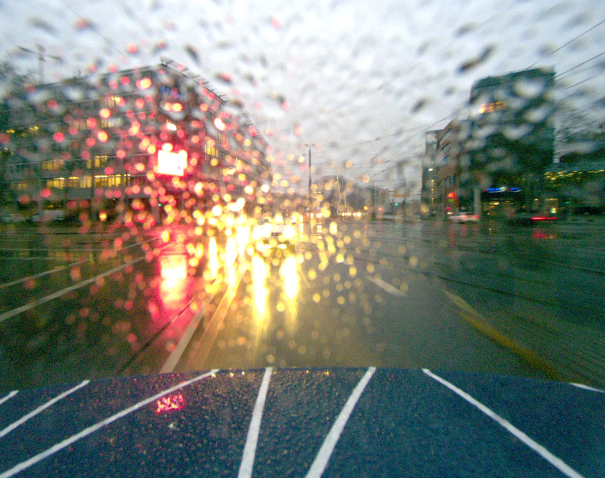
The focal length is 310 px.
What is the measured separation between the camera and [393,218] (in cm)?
5757

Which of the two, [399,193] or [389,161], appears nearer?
[389,161]

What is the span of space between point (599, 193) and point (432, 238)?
3126 inches

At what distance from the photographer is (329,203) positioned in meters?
66.6

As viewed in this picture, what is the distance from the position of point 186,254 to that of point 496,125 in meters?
55.5

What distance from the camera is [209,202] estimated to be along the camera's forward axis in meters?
50.5

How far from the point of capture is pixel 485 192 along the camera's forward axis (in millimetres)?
72398

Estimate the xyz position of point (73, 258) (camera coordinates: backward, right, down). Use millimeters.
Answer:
(-10379, -8402, 751)

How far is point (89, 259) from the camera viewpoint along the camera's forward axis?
1038 cm

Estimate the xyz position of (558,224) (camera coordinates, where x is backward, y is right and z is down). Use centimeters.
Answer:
(-3158, 2370, -154)

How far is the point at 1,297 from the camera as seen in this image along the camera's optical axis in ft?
19.4

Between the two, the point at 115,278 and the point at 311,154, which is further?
the point at 311,154

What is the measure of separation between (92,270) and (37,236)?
48.0 ft

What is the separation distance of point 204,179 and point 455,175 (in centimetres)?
5722

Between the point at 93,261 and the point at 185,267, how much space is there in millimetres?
3850

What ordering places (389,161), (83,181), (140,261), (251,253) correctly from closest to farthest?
(140,261), (251,253), (389,161), (83,181)

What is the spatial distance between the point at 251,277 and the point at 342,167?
22.2 m

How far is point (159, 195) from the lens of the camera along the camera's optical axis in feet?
147

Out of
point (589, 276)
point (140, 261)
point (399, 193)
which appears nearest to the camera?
point (589, 276)

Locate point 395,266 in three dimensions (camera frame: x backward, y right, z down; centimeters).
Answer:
(-925, 258, 78)

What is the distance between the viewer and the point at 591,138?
41.6 metres

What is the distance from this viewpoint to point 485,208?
7269 centimetres

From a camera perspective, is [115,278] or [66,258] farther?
[66,258]
